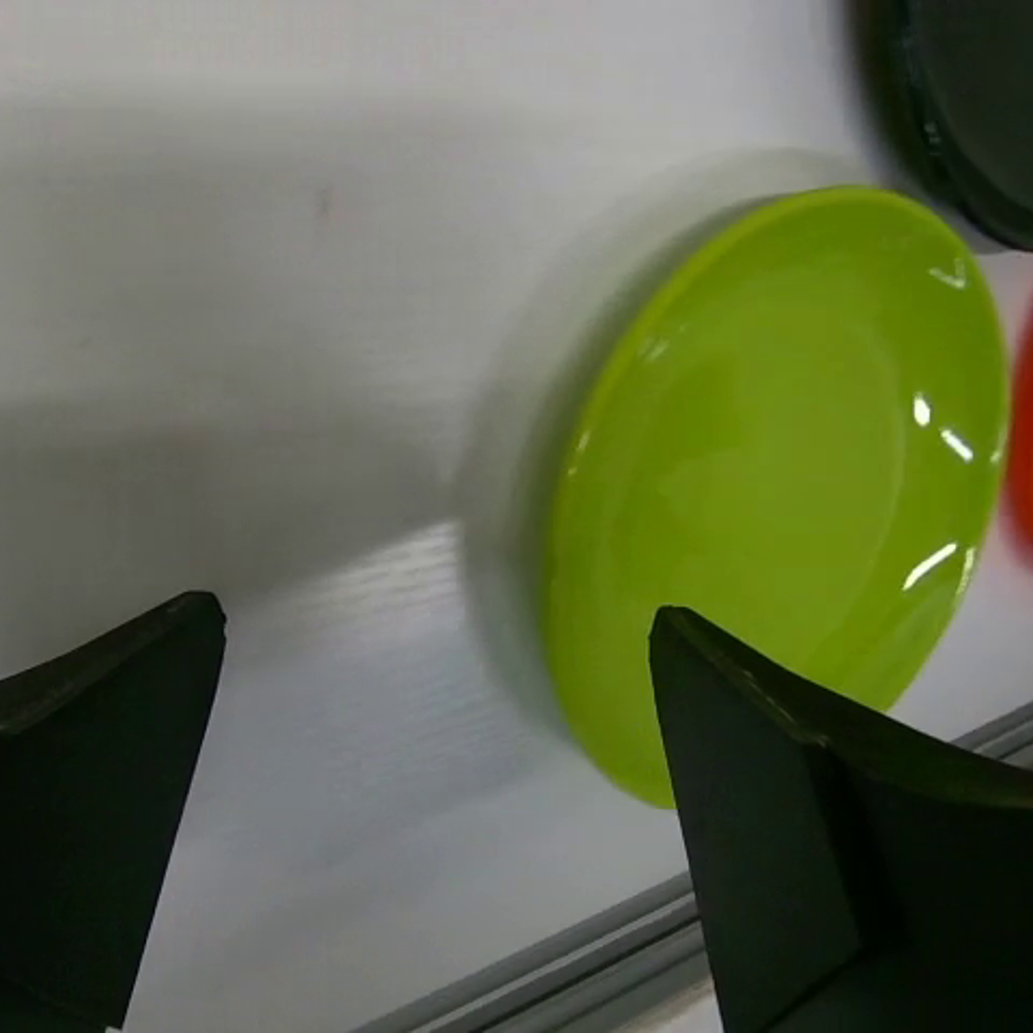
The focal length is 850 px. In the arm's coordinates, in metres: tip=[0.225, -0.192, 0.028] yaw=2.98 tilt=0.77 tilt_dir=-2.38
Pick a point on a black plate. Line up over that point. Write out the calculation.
Black plate: at (1021, 97)
Going straight down, the gripper lands at: (385, 585)
Error right in the picture ≈ 0.170 m
Error up in the picture ≈ 0.102 m
Picture right, in the arm's axes = (cos(yaw), sin(yaw)) = (cos(2.98), sin(2.98)) = (-0.987, 0.161)
Picture up, in the arm's axes = (-sin(yaw), cos(yaw)) = (-0.161, -0.987)
Move = error right × picture right + error up × picture up = 0.170 × (-0.987, 0.161) + 0.102 × (-0.161, -0.987) = (-0.184, -0.073) m
Goal = tip + move = (0.225, -0.192) + (-0.184, -0.073) = (0.041, -0.265) m
Distance to move = √((-0.184)² + (-0.073)²) = 0.198 m
Lined up to begin with (within 0.02 m)? 0.198 ≥ 0.02, so no
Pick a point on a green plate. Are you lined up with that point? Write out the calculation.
Green plate: at (782, 463)
Going straight down, the gripper lands at: (385, 585)
Error right in the picture ≈ 0.105 m
Error up in the picture ≈ 0.014 m
Picture right, in the arm's axes = (cos(yaw), sin(yaw)) = (cos(2.98), sin(2.98)) = (-0.987, 0.161)
Picture up, in the arm's axes = (-sin(yaw), cos(yaw)) = (-0.161, -0.987)
Move = error right × picture right + error up × picture up = 0.105 × (-0.987, 0.161) + 0.014 × (-0.161, -0.987) = (-0.106, 0.003) m
Goal = tip + move = (0.225, -0.192) + (-0.106, 0.003) = (0.119, -0.189) m
Distance to move = √((-0.106)² + 0.003²) = 0.106 m
Lined up (within 0.02 m)? 0.106 ≥ 0.02, so no
